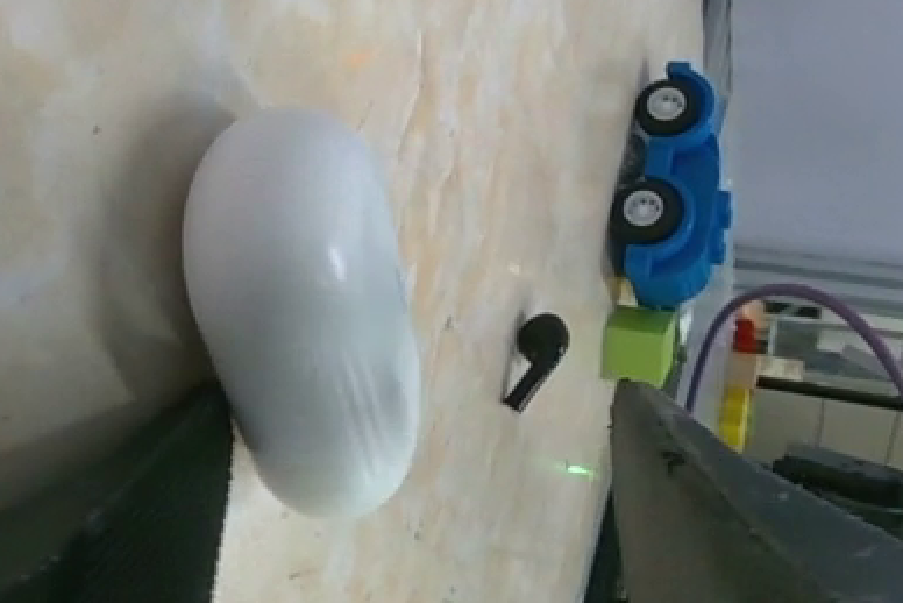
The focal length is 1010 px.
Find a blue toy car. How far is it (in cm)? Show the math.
Location: (673, 201)
Edges: (671, 64), (671, 308)
Apparent size = 308 − 64 = 244 px
Actual size ≈ 10.1 cm
Depth = focal length × actual size ÷ apparent size = 1010 × 10.1 ÷ 244 = 41.8 cm
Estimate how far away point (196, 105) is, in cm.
13.9
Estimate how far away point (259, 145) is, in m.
0.129
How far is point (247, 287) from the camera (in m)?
0.128
